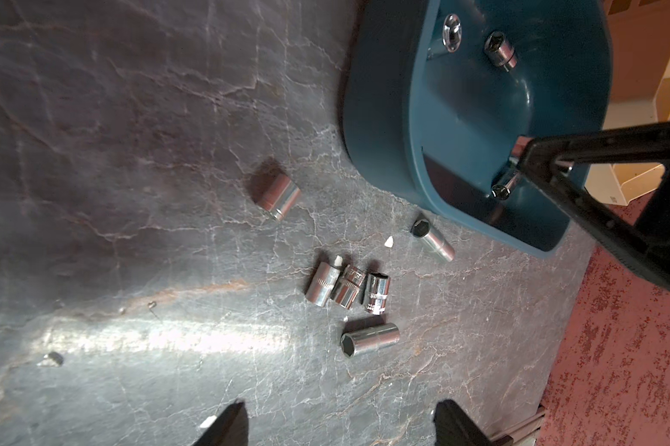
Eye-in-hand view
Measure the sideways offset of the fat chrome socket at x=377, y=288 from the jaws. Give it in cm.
2.6 cm right, approximately.
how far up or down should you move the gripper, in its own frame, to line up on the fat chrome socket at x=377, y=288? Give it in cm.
Shift 2.6 cm down.
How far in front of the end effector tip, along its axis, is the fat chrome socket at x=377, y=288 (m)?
0.109 m along the approach axis.
